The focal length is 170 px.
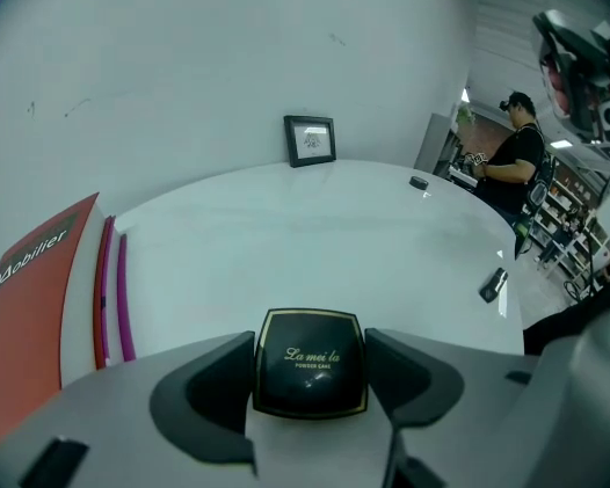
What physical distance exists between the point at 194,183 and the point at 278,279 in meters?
0.270

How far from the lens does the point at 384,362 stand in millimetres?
82

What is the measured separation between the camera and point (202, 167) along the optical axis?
0.970 feet

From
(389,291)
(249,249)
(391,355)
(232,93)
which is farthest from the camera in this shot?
(232,93)

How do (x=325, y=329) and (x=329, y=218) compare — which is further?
(x=329, y=218)

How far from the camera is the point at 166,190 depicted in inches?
10.63

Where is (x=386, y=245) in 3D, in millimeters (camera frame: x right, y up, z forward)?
(107, -1, 217)

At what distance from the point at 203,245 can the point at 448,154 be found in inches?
68.71

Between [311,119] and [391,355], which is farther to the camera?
[311,119]

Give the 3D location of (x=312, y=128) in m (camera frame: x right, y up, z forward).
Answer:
(0.018, 0.284, 0.385)

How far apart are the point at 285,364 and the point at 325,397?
3.1cm

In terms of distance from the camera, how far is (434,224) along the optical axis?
277mm

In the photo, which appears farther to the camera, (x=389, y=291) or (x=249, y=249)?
(x=249, y=249)

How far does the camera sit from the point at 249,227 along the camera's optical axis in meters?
0.213

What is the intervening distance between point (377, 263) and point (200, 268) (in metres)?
0.191

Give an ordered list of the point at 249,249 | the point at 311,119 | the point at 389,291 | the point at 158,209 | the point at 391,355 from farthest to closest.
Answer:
1. the point at 311,119
2. the point at 158,209
3. the point at 249,249
4. the point at 389,291
5. the point at 391,355

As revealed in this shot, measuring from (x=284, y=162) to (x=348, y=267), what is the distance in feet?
1.091

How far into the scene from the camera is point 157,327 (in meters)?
0.109

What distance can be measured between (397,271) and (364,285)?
0.163 feet

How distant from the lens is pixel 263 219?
22.8cm

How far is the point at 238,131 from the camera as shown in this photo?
300 mm

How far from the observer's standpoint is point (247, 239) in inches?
7.78

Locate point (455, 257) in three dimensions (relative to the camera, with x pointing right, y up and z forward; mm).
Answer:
(225, -20, 215)
